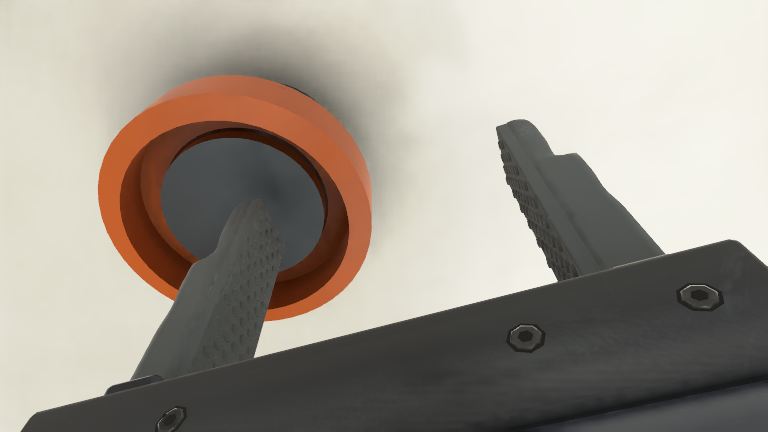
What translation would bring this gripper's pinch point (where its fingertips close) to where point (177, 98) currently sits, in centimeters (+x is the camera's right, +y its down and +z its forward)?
(-6.3, -2.7, -0.8)

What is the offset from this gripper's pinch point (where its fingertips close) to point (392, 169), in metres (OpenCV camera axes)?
(0.004, -0.013, 0.068)

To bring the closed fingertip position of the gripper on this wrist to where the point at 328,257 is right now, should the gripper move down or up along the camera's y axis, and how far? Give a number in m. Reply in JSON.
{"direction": "down", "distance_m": 0.026}

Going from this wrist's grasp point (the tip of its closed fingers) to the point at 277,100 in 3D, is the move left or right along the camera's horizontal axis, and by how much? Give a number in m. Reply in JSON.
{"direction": "left", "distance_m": 0.034}

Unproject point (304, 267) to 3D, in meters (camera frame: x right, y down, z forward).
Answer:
(-0.034, 0.022, 0.202)

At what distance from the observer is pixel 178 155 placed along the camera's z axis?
0.567 feet

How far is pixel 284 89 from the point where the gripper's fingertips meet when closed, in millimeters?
48

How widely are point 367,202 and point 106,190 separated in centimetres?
8.9

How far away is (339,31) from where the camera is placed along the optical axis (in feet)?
0.626

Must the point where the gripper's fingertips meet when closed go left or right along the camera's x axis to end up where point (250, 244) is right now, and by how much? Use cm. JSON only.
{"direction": "left", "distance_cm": 3.8}

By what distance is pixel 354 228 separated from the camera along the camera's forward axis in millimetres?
172

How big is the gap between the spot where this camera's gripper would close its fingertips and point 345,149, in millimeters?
20

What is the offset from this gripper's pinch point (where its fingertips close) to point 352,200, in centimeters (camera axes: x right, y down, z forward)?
(-1.1, 0.3, 1.0)

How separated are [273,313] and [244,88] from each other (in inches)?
3.54

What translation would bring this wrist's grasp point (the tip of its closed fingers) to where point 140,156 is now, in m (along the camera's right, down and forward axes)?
(-0.085, -0.012, 0.012)

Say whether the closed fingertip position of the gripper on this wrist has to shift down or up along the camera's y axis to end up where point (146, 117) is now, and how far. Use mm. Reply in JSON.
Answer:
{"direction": "up", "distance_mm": 22}

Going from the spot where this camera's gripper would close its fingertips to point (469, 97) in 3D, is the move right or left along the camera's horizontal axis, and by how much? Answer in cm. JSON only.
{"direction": "right", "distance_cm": 3.7}

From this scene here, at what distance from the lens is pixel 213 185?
0.173 metres

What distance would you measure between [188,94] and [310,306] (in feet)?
0.301

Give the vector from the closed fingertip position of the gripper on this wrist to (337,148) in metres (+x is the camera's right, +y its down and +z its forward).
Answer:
(-0.015, -0.013, 0.001)
